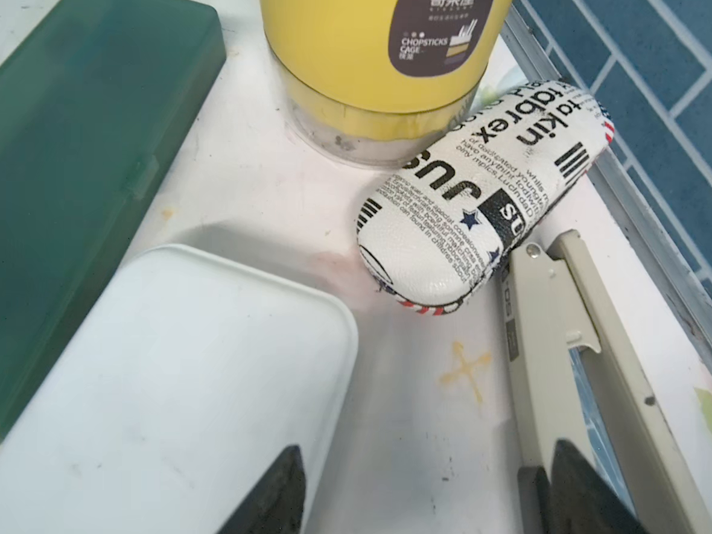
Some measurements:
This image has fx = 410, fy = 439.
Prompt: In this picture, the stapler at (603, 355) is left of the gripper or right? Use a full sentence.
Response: The stapler at (603, 355) is positioned to the gripper's right.

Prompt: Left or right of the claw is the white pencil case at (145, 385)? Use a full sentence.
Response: Relative to my fingers, the white pencil case at (145, 385) is on my left.

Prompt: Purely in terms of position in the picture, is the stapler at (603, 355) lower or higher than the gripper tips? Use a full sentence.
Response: In the picture, the stapler at (603, 355) appears higher than the gripper tips.

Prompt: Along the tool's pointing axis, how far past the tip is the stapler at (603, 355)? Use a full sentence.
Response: In the gripper's forward direction, the gap from the tips to the stapler at (603, 355) measures 6.5 cm.

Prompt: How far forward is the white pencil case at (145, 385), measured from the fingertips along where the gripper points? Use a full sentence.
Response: Ignoring sideways offset, the white pencil case at (145, 385) is ahead of the fingertips along the approach axis by 3.2 cm.

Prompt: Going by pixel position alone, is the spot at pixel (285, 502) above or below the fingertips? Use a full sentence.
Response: In the picture, the spot at pixel (285, 502) is below the fingertips.

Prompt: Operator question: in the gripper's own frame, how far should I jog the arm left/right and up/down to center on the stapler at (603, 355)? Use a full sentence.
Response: In the gripper frame, pointing the fingers straight at the stapler at (603, 355) calls for a shift of 7.5 cm right and 3.0 cm down.

